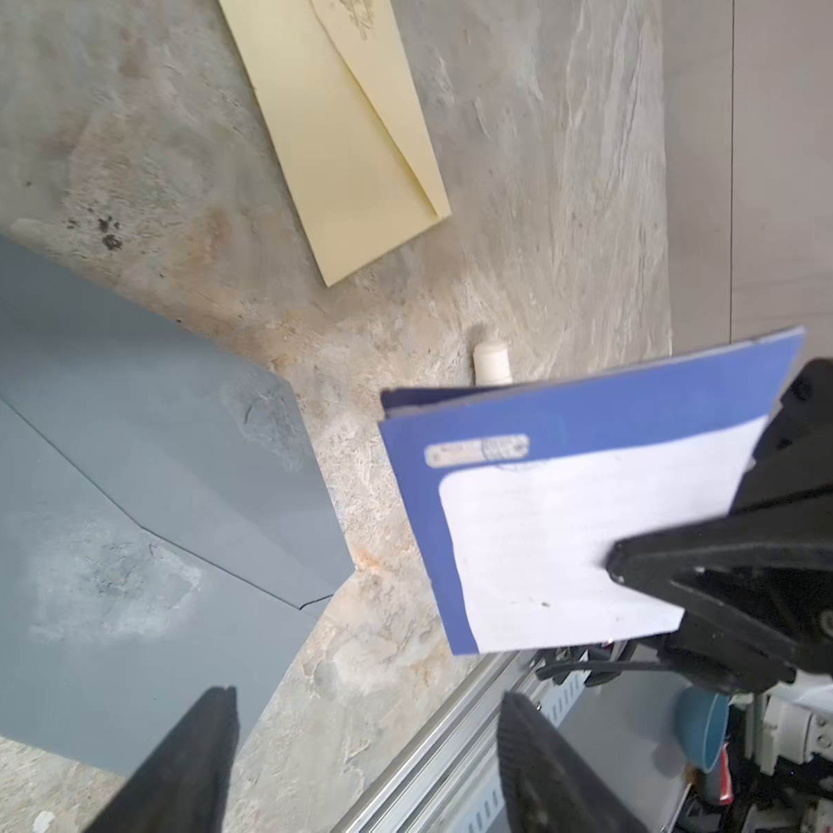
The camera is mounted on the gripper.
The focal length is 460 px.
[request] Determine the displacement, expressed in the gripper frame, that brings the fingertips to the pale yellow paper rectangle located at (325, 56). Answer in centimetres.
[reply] Left by 1.8 cm, up by 14.5 cm, forward by 22.6 cm
